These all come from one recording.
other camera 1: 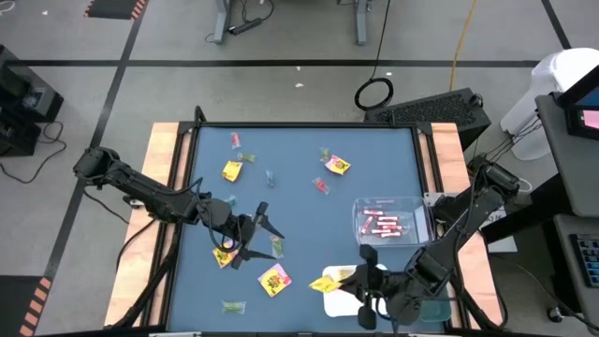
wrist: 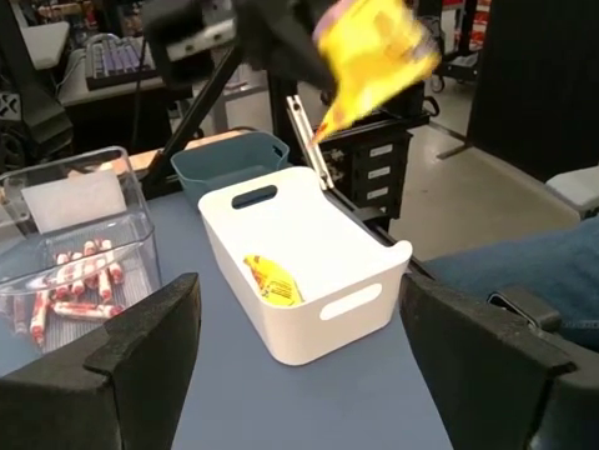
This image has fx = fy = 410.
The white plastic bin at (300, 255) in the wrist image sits 461 mm from the camera.
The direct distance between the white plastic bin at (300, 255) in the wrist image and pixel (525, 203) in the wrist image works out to 1871 mm.
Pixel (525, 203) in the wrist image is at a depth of 1994 mm.
